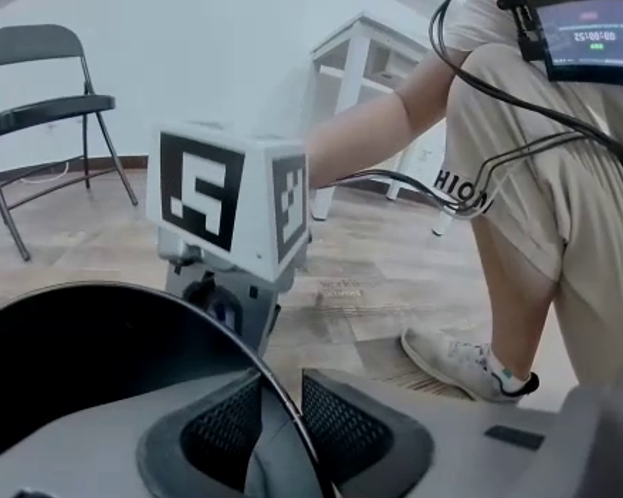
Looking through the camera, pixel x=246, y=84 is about 999mm away.
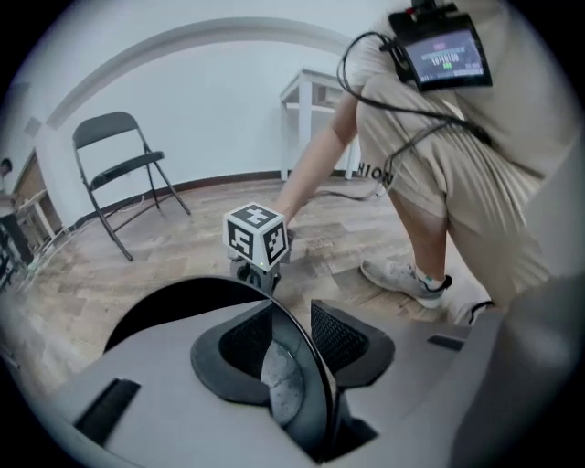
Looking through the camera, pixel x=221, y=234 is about 606mm away.
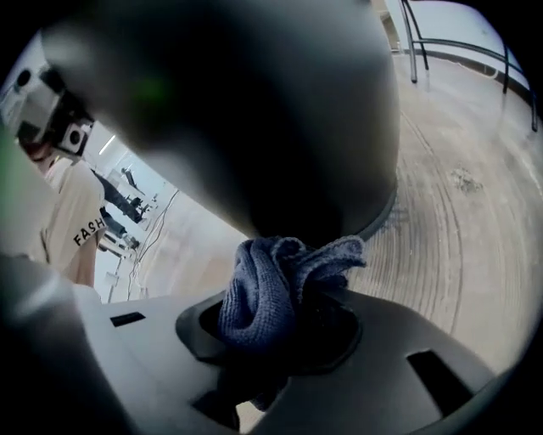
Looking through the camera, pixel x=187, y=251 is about 258mm away.
